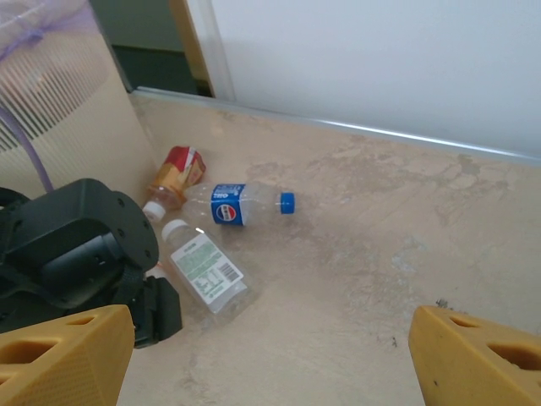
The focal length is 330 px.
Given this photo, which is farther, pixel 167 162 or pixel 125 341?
pixel 167 162

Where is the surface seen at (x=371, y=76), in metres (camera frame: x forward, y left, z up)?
(0.606, -0.188, 0.227)

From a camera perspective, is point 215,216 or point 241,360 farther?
point 215,216

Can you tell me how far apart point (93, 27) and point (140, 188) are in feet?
0.799

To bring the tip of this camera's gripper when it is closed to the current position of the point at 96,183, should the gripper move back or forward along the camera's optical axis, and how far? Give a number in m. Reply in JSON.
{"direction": "forward", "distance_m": 0.108}

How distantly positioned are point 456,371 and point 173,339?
38.0 cm

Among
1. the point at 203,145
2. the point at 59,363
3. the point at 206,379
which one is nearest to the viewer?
the point at 59,363

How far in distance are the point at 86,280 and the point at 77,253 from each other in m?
0.018

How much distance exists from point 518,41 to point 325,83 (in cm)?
31.0

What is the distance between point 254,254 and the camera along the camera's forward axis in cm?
45.8

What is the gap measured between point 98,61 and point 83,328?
1.482 ft

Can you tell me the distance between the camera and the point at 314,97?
704mm

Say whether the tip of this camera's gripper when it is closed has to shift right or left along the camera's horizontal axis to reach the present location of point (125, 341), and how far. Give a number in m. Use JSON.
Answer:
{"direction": "left", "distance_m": 0.040}

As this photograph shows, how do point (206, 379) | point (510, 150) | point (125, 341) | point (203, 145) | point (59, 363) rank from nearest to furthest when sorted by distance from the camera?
point (59, 363) < point (125, 341) < point (206, 379) < point (510, 150) < point (203, 145)

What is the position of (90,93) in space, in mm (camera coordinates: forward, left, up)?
(429, 230, 139)

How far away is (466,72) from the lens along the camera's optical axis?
52.3 centimetres

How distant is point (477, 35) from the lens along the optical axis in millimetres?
481

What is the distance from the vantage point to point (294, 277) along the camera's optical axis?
16.70 inches

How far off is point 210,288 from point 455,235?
1.040 ft

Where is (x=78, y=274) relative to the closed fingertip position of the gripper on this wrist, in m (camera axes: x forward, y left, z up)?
(0.098, 0.111, -0.009)

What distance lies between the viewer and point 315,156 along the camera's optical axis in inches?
22.45

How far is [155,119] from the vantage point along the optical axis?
2.423 feet

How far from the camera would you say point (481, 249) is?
40.9cm

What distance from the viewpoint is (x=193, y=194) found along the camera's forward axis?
473 millimetres

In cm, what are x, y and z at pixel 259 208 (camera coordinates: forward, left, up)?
(46.3, 1.3, -1.0)

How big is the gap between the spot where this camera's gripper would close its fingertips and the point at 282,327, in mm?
312
